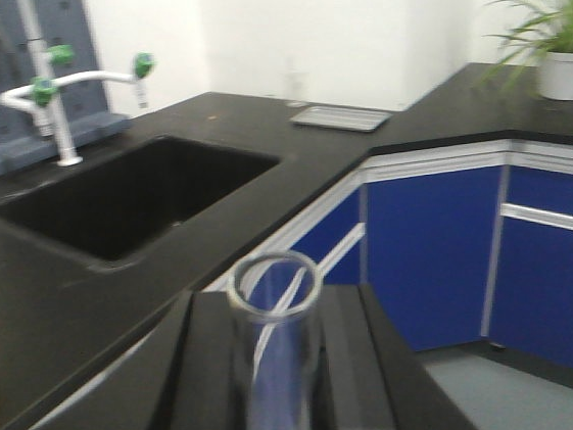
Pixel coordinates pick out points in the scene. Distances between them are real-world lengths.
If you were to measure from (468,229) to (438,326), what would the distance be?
0.323 meters

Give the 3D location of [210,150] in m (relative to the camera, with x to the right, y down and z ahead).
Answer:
(-0.190, -0.162, 1.257)

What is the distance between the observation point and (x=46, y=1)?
1.187 meters

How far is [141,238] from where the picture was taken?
133.4cm

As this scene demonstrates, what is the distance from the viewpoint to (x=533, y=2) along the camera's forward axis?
1.736 m

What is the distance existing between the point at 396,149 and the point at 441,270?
41.2cm

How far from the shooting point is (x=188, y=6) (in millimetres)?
1604

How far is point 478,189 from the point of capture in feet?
4.346

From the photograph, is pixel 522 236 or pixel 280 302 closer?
pixel 280 302

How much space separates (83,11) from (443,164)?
3.262 feet

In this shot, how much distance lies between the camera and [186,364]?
9.2 centimetres

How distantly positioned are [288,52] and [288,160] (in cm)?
54.0

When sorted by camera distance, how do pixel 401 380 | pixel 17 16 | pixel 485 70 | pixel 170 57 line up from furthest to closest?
pixel 485 70 → pixel 170 57 → pixel 17 16 → pixel 401 380

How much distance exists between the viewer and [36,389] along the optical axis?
1.860 ft

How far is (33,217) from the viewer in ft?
3.504

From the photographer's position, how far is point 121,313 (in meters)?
0.681

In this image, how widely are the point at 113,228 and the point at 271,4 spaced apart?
800mm

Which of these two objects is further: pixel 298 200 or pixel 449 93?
pixel 449 93

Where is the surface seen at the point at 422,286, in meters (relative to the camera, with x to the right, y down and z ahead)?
(0.380, 0.200, 1.436)

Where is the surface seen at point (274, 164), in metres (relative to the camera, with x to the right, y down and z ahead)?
(-0.029, -0.116, 1.164)

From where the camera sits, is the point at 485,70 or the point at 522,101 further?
the point at 485,70

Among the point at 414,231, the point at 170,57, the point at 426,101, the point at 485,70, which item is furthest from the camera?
the point at 485,70

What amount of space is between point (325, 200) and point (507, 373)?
0.890 m
